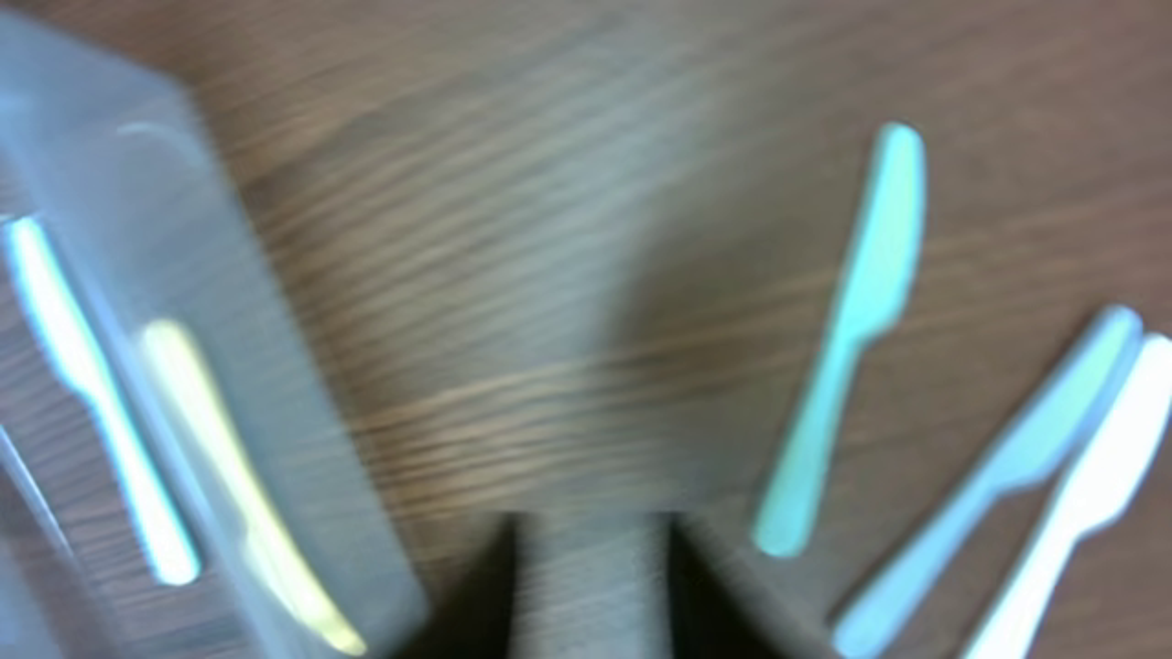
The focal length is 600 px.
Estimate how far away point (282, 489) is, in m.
0.269
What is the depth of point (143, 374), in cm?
26.4
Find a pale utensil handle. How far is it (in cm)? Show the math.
Pixel: (788, 513)
Edge pixels: (775, 556), (838, 337)
Span in pixels = √((838 − 775)² + (556 − 337)²) = 228 px
True span ≈ 9.7 cm
Distance = focal length × true span / span in pixels = 600 × 9.7 / 228 = 25.5 cm
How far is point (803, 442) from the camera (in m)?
0.244
